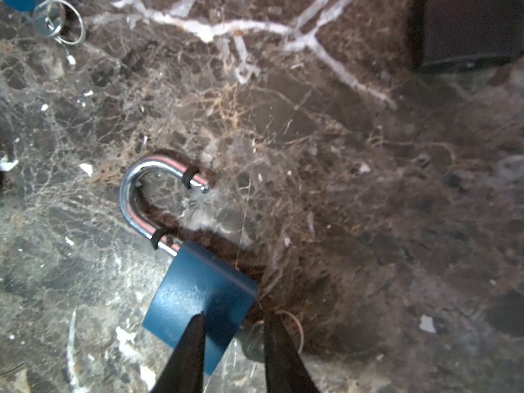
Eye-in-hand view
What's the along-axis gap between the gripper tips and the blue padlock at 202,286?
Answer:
1.1cm
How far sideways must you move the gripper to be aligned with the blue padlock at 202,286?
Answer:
left 1.2cm
